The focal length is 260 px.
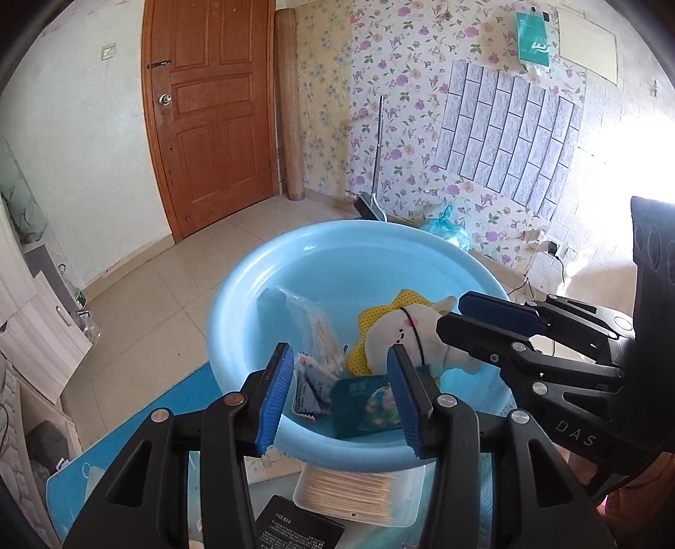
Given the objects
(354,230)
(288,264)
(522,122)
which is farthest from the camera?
(522,122)

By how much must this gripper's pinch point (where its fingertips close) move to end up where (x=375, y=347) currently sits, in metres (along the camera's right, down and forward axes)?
(0.031, 0.021, 0.089)

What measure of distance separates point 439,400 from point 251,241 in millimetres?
1471

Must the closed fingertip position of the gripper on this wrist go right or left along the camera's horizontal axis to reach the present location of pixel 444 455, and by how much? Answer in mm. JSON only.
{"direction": "right", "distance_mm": 28}

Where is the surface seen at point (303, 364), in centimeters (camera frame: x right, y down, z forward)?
(-3.1, 7.0, 21.6)

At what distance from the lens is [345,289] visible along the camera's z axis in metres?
0.30

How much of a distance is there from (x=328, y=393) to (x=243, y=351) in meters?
0.08

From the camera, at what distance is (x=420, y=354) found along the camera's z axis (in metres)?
0.20

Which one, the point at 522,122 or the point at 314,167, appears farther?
the point at 314,167

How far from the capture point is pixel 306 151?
5.358 feet

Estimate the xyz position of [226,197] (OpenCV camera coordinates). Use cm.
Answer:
(-75.5, -57.3, 155.1)

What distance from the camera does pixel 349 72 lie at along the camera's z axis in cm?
110.5

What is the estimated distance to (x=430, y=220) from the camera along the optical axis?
1.25 meters

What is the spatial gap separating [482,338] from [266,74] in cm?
189.2

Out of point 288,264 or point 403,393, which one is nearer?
point 403,393

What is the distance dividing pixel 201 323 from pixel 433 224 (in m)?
1.15

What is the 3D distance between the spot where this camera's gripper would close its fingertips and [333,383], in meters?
0.09

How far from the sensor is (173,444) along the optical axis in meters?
0.05

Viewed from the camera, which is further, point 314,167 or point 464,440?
point 314,167

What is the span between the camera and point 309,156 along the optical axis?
5.390 ft

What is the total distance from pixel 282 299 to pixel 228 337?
0.272ft

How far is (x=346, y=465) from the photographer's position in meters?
0.11

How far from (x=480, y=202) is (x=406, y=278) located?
43.38 inches

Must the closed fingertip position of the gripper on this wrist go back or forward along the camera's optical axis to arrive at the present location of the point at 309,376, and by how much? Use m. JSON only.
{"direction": "forward", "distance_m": 0.081}

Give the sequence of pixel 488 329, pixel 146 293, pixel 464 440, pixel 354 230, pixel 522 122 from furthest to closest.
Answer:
pixel 146 293 → pixel 522 122 → pixel 354 230 → pixel 488 329 → pixel 464 440

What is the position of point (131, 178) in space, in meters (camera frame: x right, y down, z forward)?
(-1.112, -0.556, 0.969)

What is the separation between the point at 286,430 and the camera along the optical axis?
0.12 meters
